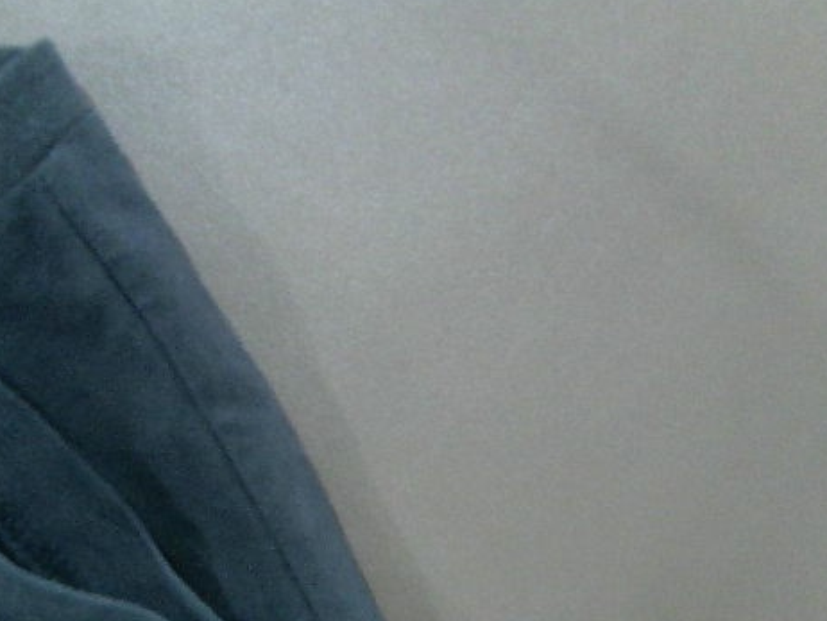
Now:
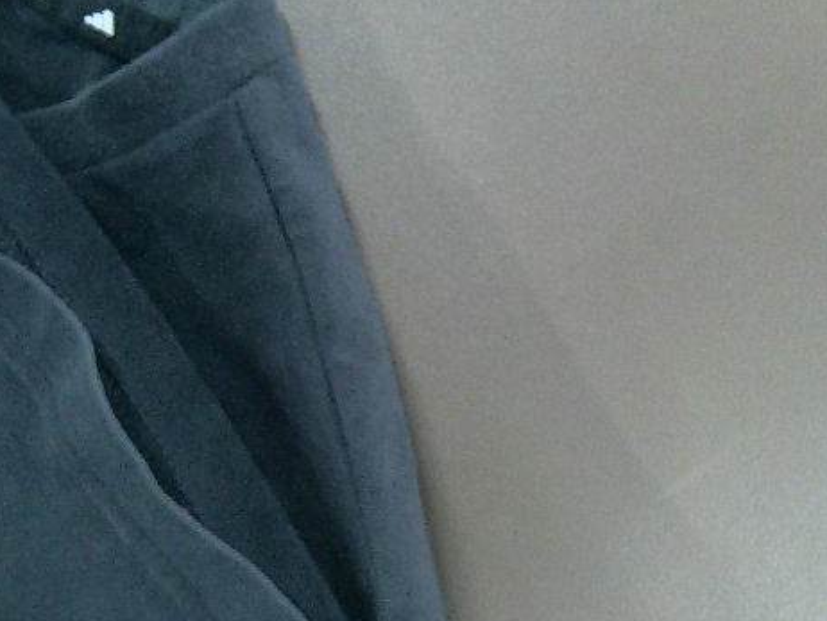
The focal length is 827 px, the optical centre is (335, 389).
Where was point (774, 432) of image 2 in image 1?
out of view
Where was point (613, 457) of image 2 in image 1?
out of view
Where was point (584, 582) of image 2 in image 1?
out of view
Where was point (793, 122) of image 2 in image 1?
out of view
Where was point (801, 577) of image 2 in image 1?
out of view
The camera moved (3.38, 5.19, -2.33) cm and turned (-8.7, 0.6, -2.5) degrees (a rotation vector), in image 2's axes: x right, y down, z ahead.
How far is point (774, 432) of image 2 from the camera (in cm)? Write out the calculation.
Same point in image 1: out of view, so can't triangulate
Depth: about 17.9 cm
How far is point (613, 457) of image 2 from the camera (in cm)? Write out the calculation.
Same point in image 1: out of view, so can't triangulate
Depth: about 18.2 cm
